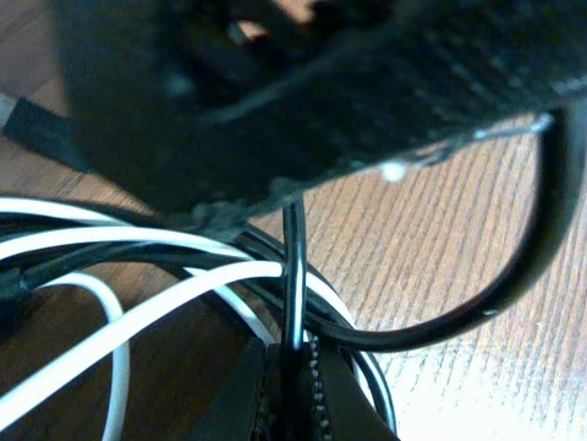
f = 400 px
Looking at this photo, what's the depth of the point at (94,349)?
71 mm.
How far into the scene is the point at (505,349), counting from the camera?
131 mm.
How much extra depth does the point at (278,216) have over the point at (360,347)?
23 mm.
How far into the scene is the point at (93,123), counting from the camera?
37 mm.
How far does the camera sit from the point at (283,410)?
80 mm.
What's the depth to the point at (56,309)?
93 mm.
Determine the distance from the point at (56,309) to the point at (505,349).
134 mm.
